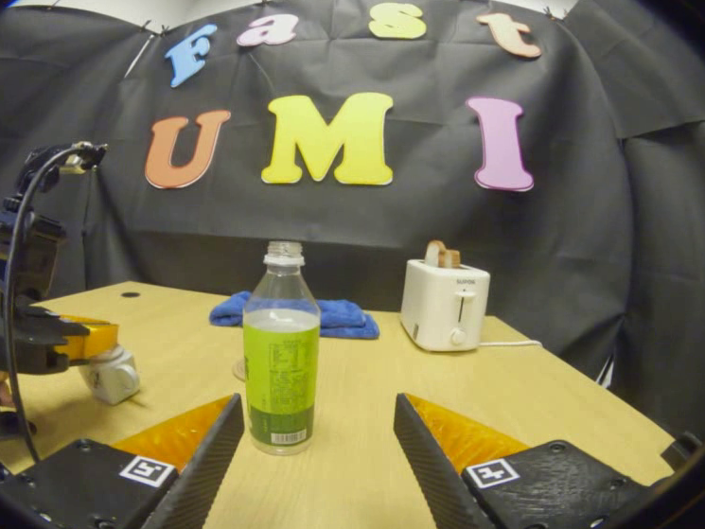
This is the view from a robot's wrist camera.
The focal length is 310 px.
- depth of the white teapot at <114, 378>: 219 mm
- farther target (pixel <366, 442>, pixel <385, 403>): pixel <385, 403>
- camera range to pixel <139, 222>: 866 mm
- pixel <412, 257> distance from viewpoint: 735 mm
- pixel <246, 59> depth (from camera): 817 mm
- pixel <396, 312> camera range: 771 mm
- measured distance the white teapot at <114, 378> to pixel <412, 257>: 662 mm
